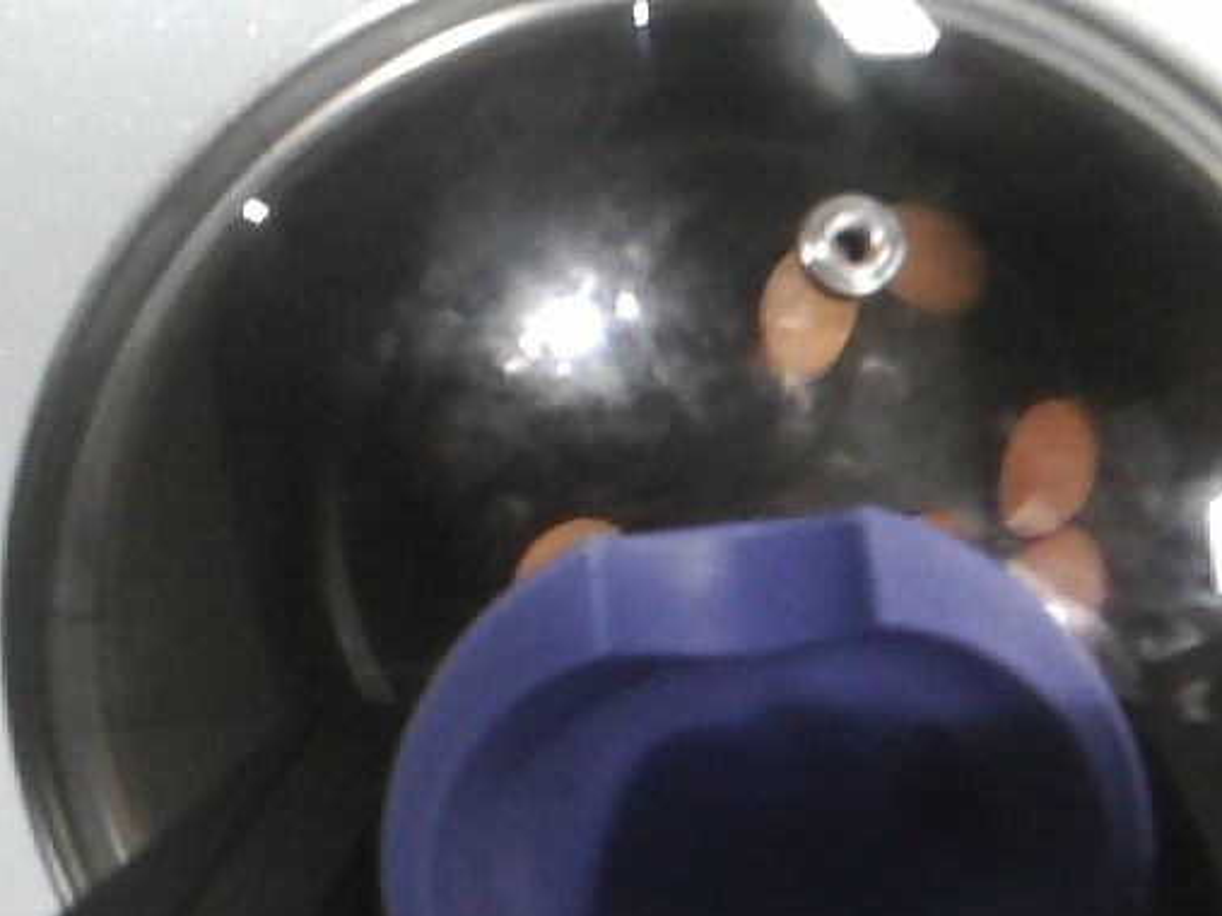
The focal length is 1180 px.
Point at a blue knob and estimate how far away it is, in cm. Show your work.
Pixel: (770, 818)
Edge pixels: (384, 832), (1150, 832)
Size in the image = 1150 − 384 = 766 px
Real size ≈ 5.7 cm
Depth = focal length × real size ÷ size in the image = 1180 × 5.7 ÷ 766 = 8.8 cm
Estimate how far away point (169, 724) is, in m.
0.156
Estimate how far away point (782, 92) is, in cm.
14.6
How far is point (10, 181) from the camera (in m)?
0.218
